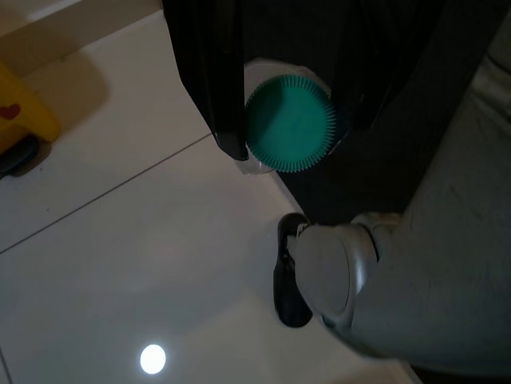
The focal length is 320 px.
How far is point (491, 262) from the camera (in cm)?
11.3
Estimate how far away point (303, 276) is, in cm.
30.5
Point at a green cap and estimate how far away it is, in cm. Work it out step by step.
Pixel: (289, 112)
Opposite edges: (255, 89), (323, 157)
Apparent size = √((323 − 255)² + (157 − 89)²) = 96 px
True size ≈ 3.0 cm
Distance = focal length × true size ÷ apparent size = 320 × 3.0 ÷ 96 = 10.0 cm
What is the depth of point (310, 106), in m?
0.094
